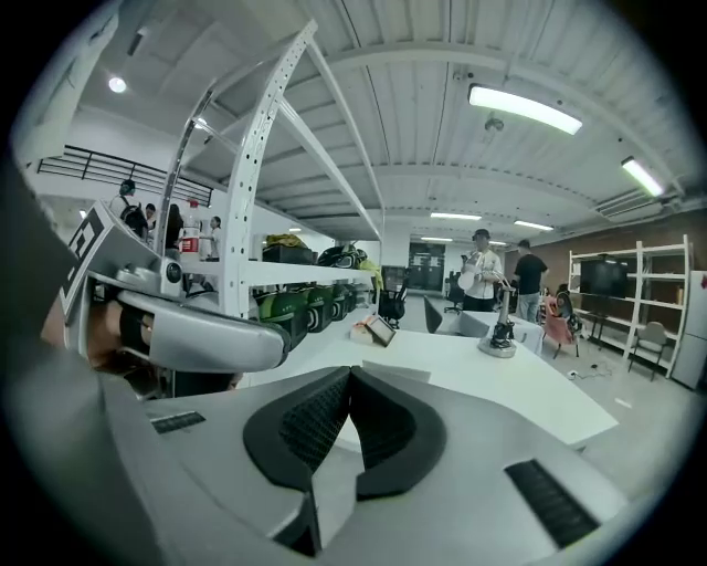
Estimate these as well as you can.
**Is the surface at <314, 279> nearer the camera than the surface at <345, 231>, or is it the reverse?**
The surface at <314, 279>.

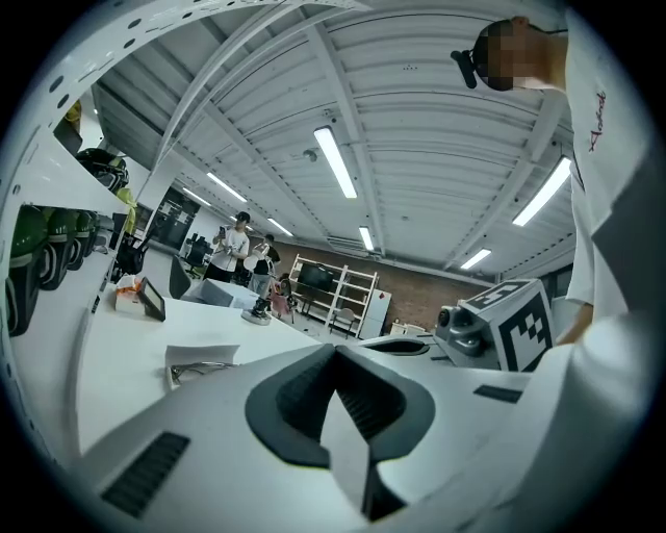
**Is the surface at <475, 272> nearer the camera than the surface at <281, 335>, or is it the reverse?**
The surface at <281, 335>.

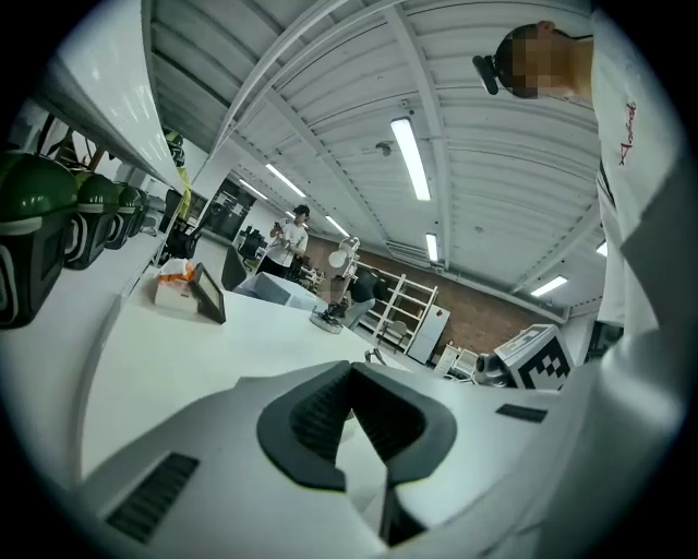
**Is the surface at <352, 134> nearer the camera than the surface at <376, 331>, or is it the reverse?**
The surface at <352, 134>.

